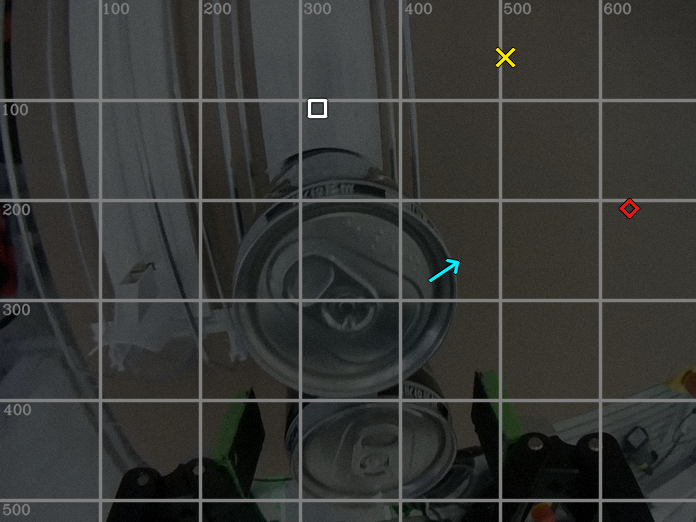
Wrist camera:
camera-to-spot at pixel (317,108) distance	20.2 cm
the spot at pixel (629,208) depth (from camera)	25.6 cm
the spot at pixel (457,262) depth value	25.8 cm
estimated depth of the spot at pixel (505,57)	20.5 cm
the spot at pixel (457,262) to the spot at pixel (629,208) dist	15.5 cm
